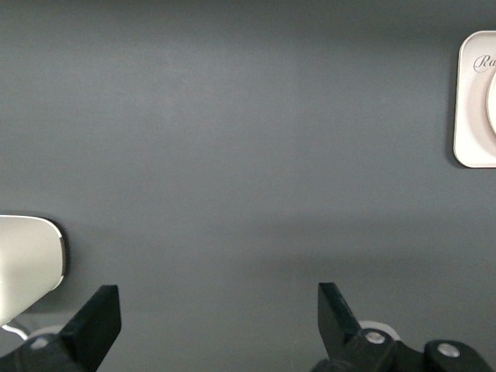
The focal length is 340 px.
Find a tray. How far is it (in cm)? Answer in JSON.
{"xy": [474, 112], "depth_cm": 56.1}
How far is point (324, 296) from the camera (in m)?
0.139
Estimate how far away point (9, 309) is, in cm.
46.7
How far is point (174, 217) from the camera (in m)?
0.593
